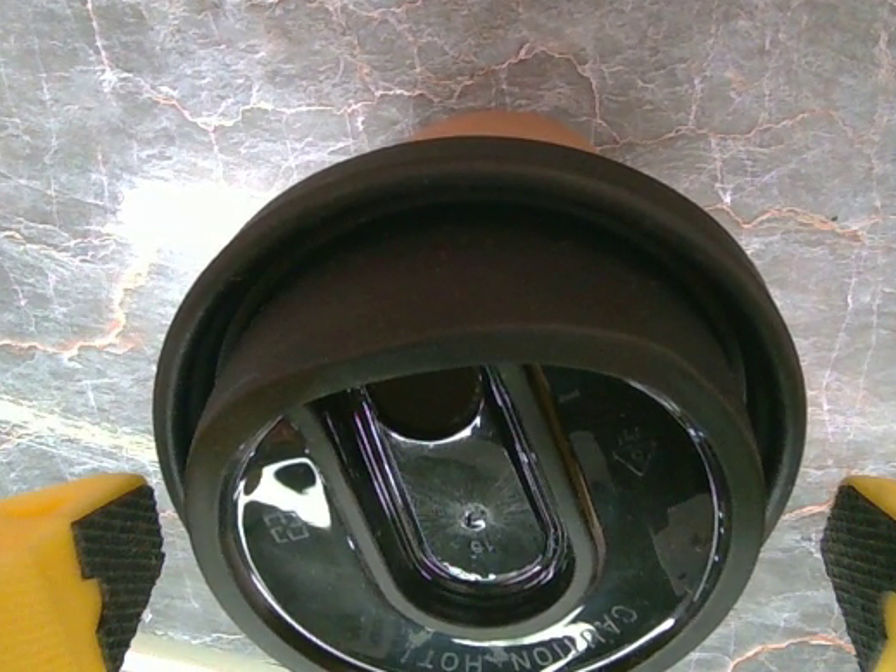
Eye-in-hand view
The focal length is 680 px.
Question: What left/right and up/down correction puts the lidded cup seen at (482, 413) dead ahead of the jaws, in centimetres? Write numbers in words.
Answer: Zero centimetres to the left; two centimetres up

